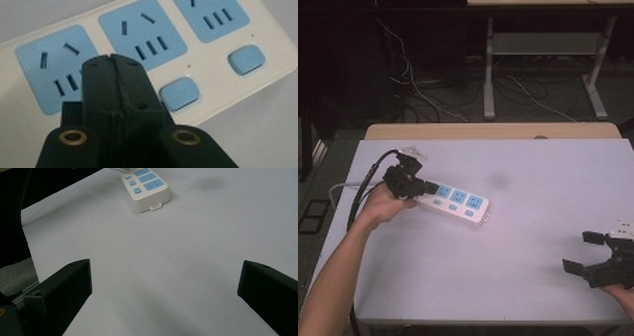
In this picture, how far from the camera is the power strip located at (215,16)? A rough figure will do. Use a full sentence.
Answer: In this image, the depth of the power strip located at (215,16) is roughly 18 cm.
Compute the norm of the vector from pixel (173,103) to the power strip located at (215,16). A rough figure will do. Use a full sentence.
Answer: Pixel (173,103) and the power strip located at (215,16) are 6 cm apart.
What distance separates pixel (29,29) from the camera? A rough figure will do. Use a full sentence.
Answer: Pixel (29,29) is at a depth of 18 cm.
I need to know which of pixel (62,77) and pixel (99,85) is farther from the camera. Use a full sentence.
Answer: Out of pixel (62,77) and pixel (99,85), the one further from the camera is pixel (62,77).
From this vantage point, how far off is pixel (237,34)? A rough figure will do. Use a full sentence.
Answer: The camera sees pixel (237,34) at a depth of 18 cm.
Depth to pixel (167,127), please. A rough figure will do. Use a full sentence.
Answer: The photo places pixel (167,127) at a depth of 8 cm.
